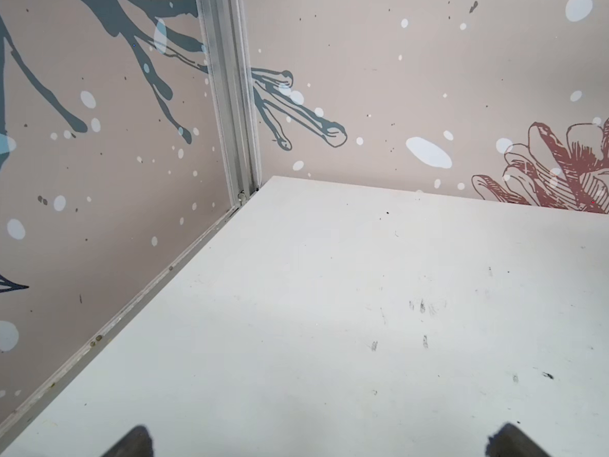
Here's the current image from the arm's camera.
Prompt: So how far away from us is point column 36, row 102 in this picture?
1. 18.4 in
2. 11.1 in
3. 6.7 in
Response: 2. 11.1 in

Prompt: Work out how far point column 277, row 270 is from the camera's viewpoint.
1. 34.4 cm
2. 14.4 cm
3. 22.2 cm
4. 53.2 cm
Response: 1. 34.4 cm

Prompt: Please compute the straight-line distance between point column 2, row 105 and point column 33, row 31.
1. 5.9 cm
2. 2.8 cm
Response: 1. 5.9 cm

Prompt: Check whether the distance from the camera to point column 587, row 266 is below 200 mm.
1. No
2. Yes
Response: 1. No

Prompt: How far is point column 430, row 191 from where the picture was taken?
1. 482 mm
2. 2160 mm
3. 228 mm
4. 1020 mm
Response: 1. 482 mm

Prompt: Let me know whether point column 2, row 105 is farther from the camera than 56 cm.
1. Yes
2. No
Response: 2. No

